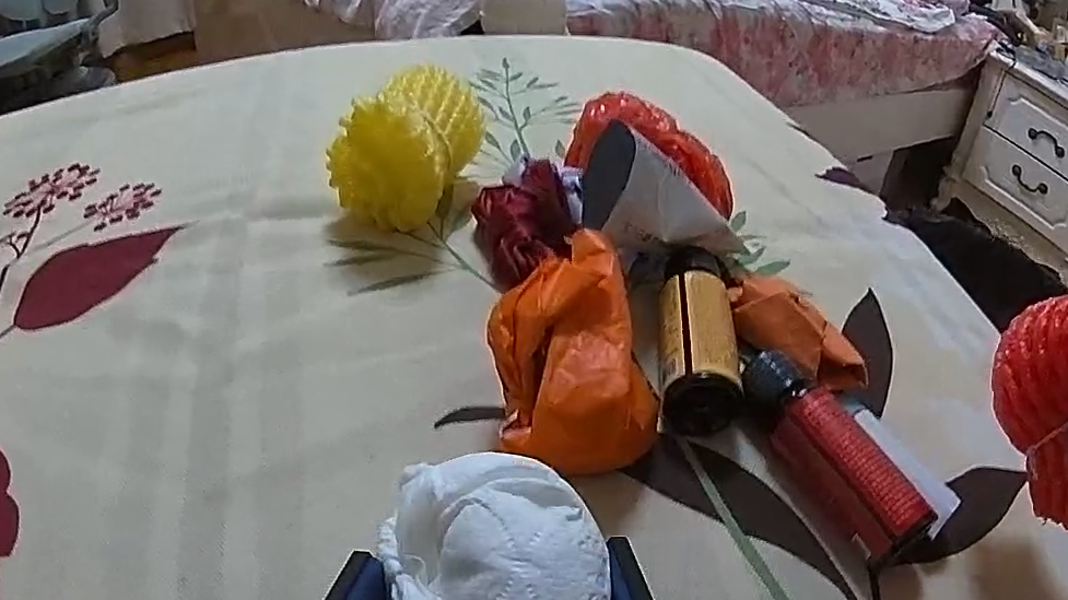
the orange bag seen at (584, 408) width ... 3 cm.
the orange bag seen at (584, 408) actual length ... 6 cm.
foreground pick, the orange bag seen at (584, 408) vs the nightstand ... The orange bag.
